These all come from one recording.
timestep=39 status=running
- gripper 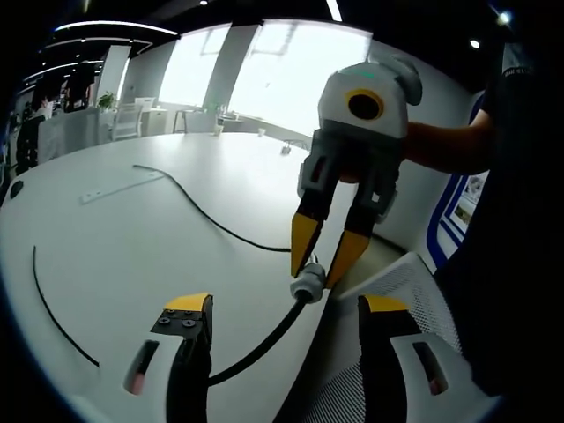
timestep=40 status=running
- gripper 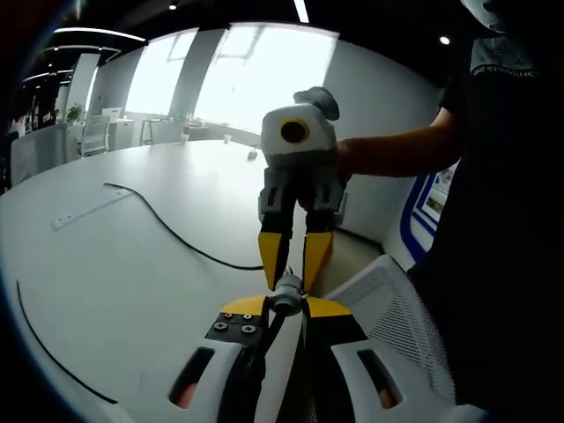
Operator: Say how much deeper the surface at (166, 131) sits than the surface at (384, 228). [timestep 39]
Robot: The range offset of the surface at (166, 131) beyond the surface at (384, 228) is 2.1 feet.
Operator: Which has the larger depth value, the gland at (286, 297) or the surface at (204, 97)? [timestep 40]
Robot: Between the gland at (286, 297) and the surface at (204, 97), the greater distance from the camera belongs to the surface at (204, 97).
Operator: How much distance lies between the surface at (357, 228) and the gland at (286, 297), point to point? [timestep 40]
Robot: From the surface at (357, 228) to the gland at (286, 297) it is 8.6 feet.
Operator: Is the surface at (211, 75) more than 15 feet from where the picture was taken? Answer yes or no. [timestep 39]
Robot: no
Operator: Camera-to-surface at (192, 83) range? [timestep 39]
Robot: The picture puts the surface at (192, 83) at a depth of 9.3 feet.
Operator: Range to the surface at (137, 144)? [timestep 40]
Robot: Along the camera's viewing axis, the surface at (137, 144) is 8.6 feet out.
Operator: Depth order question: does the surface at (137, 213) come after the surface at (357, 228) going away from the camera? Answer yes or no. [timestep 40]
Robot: no
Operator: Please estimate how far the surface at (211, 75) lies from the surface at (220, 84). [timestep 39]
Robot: The vector from the surface at (211, 75) to the surface at (220, 84) has a length of 1.3 feet.
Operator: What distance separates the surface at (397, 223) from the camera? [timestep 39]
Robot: From where the picture was taken, the surface at (397, 223) is about 7.2 feet away.
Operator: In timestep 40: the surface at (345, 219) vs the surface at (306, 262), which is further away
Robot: Between the surface at (345, 219) and the surface at (306, 262), the one lying at greater depth is the surface at (345, 219).
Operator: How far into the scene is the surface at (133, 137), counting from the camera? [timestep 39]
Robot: The distance from the camera to the surface at (133, 137) is 6.7 feet.
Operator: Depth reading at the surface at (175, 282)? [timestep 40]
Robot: The camera sees the surface at (175, 282) at a depth of 0.9 feet.
